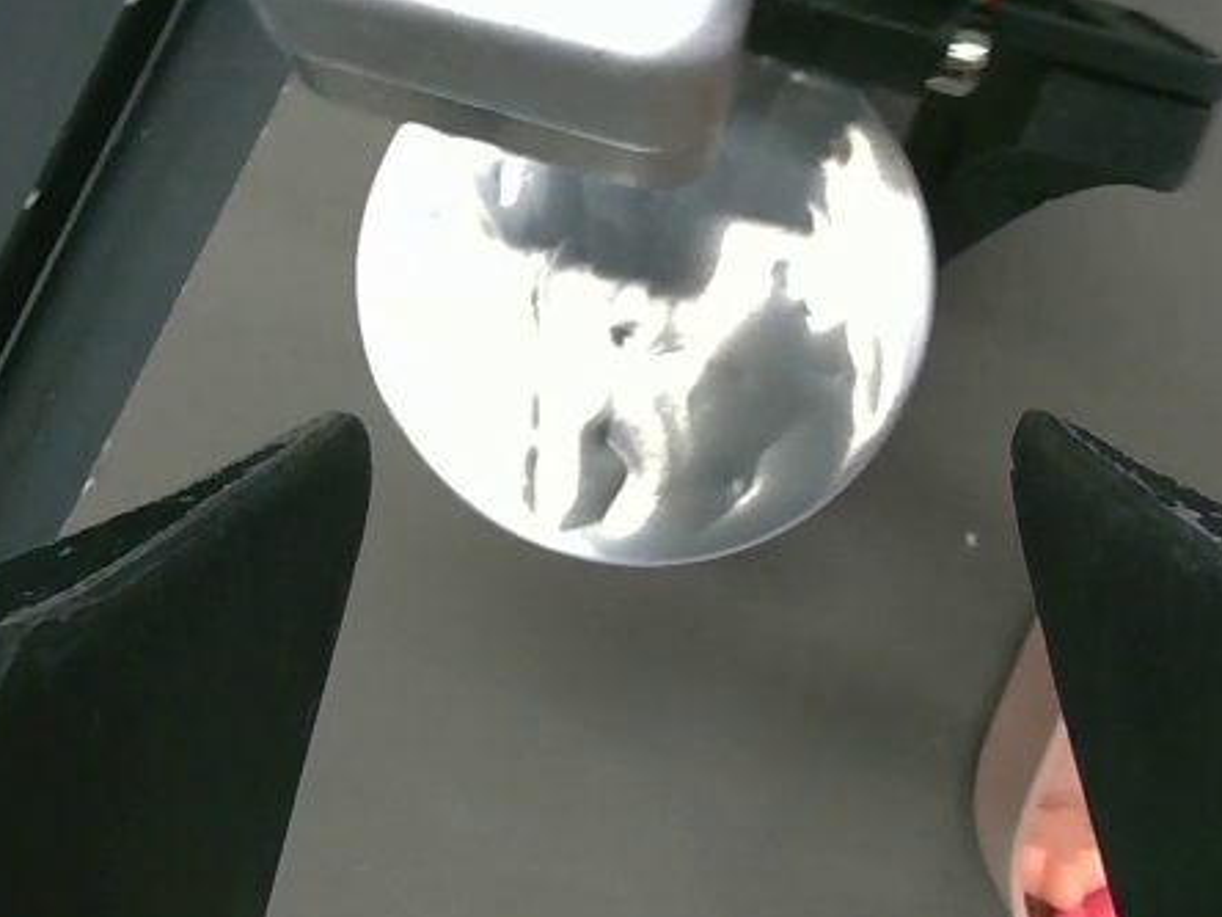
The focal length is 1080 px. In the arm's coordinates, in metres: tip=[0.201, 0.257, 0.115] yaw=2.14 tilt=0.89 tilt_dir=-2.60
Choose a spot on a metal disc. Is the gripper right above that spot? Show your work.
Metal disc: pixel (645, 378)
Going straight down, the gripper lands at: (687, 446)
Gap right in the image ≈ -0.007 m
Gap up in the image ≈ 0.010 m
Image right, in the arm's axes = (cos(yaw), sin(yaw)) = (cos(2.14), sin(2.14)) = (-0.539, 0.842)
Image up, in the arm's axes = (-sin(yaw), cos(yaw)) = (-0.842, -0.539)
Move = gap right · image right + gap up · image up = -0.007 · (-0.539, 0.842) + 0.010 · (-0.842, -0.539) = (-0.005, -0.011) m
New position = tip + move = (0.201, 0.257) + (-0.005, -0.011) = (0.196, 0.246) m
Distance to move = √((-0.005)² + (-0.011)²) = 0.012 m
Lined up (within 0.02 m)? 0.012 < 0.02, so yes
